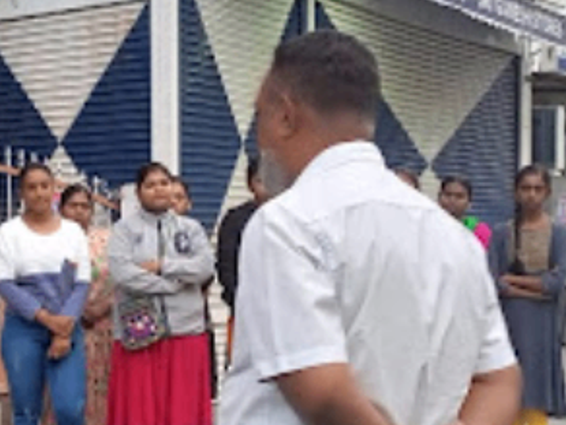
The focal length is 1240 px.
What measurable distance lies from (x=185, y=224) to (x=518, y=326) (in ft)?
5.43

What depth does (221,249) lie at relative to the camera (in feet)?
21.3

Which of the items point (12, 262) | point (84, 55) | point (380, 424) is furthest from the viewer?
point (84, 55)

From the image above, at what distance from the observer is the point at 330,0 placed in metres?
11.3

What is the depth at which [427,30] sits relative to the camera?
42.6 ft

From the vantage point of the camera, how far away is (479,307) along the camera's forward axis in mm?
2225

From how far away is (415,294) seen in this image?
2.08 m

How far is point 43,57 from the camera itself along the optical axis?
377 inches

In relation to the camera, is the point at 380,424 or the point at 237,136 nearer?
the point at 380,424

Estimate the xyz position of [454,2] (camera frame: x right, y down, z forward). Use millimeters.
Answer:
(1434, -1777, 10769)

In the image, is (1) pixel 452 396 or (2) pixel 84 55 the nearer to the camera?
(1) pixel 452 396

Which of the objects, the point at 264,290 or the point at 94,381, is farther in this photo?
the point at 94,381

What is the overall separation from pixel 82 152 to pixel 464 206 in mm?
3408

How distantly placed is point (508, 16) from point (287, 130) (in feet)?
32.8

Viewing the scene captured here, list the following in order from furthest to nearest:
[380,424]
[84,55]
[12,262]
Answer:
1. [84,55]
2. [12,262]
3. [380,424]

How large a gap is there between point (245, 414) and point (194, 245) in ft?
12.7

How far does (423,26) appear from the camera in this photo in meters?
12.8

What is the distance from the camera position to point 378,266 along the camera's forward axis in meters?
2.04

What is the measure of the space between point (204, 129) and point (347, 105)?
7348 millimetres

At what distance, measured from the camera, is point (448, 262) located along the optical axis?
2133 mm

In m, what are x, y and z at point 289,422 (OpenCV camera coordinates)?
(0.01, 0.35, 2.07)

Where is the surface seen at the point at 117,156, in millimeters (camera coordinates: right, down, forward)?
(-1249, -424, 9257)

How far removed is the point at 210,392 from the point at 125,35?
394 cm
